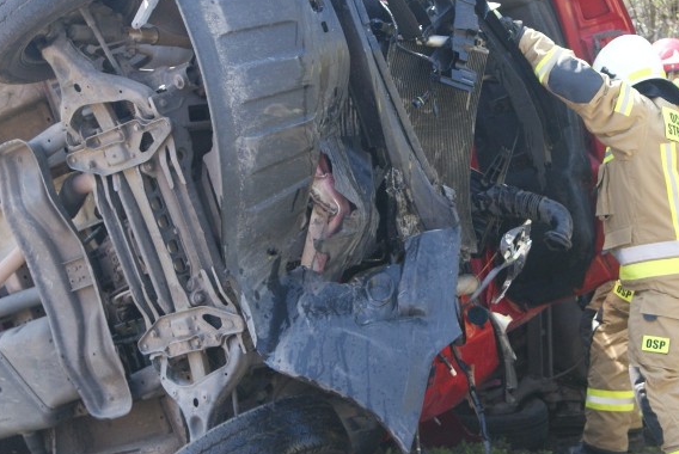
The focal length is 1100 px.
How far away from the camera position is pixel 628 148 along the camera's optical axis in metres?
3.78

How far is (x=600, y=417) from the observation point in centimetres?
431

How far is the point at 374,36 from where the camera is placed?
10.2ft

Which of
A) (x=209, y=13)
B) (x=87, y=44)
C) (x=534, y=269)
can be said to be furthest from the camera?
(x=534, y=269)

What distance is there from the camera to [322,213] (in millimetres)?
3035

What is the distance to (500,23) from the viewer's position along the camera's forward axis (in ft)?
12.1

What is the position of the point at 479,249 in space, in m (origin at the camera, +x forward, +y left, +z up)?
(3.78, -0.49, -0.08)

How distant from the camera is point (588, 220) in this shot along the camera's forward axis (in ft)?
13.8

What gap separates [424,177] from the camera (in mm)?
3160

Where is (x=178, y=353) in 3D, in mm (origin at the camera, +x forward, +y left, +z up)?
(3186, 459, -361)

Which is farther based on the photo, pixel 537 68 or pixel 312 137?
pixel 537 68

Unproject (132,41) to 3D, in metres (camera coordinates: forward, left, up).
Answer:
(3.32, 0.62, 0.56)

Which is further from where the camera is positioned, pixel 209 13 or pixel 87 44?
pixel 87 44

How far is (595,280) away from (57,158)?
2.16 m

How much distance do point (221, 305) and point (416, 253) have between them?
57cm

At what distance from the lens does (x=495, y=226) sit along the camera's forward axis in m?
3.83

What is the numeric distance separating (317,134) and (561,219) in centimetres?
112

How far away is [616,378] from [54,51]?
8.06ft

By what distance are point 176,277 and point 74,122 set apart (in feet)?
1.87

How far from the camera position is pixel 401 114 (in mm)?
3128

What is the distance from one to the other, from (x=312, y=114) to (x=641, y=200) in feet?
4.85

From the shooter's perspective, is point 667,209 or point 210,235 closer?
point 210,235

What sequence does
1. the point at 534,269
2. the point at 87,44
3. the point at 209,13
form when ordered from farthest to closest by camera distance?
the point at 534,269 → the point at 87,44 → the point at 209,13
